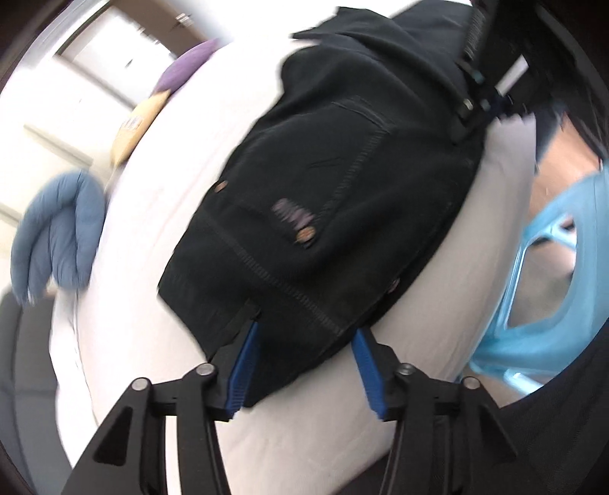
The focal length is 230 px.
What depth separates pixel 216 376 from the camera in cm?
7.2

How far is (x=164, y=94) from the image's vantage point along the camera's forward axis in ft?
2.680

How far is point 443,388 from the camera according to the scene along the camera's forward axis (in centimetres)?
6.1

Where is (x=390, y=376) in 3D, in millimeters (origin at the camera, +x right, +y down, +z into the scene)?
(32, 41, 70)

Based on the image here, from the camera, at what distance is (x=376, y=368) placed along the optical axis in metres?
0.076

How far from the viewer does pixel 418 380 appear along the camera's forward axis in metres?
0.063

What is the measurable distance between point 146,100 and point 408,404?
146.9cm

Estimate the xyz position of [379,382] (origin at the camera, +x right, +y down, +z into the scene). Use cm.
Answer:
(2.7, 4.2, 6.9)

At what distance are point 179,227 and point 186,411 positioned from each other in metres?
0.328

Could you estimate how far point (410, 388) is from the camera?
2.40 inches

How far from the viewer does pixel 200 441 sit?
0.139ft

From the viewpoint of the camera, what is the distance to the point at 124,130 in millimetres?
798

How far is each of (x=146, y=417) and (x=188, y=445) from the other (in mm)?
22

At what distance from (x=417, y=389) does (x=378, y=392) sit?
0.014 meters
